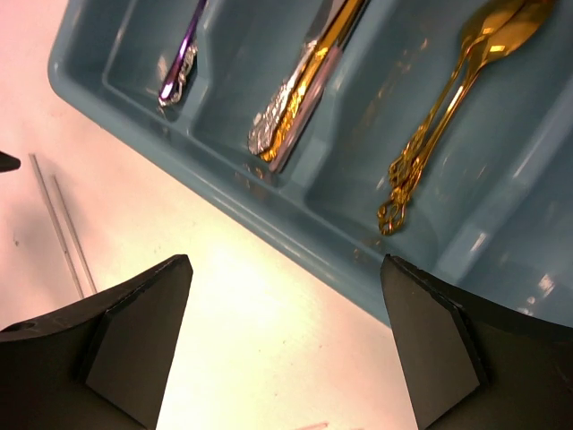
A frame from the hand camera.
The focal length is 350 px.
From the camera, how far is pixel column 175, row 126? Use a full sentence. The distance from the camera to pixel column 175, row 126 is 30.7 centimetres.
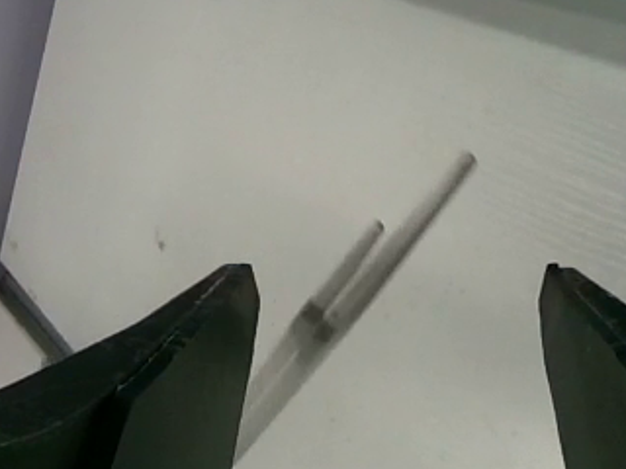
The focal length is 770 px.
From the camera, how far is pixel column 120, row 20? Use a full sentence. The distance from the camera to pixel column 120, row 20 is 65.5 centimetres.
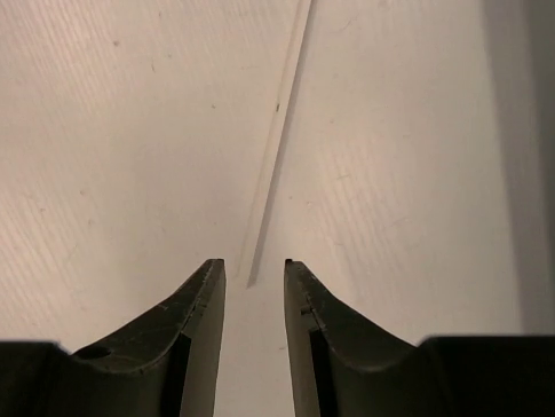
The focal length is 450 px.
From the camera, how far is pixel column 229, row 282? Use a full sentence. The distance from the camera to pixel column 229, row 282 is 24.5 centimetres.
